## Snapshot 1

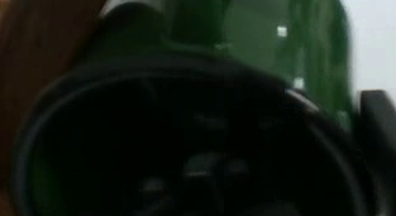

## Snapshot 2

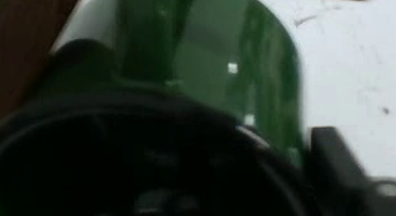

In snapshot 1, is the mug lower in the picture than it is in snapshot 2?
No
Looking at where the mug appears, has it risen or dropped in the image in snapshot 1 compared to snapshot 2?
Risen
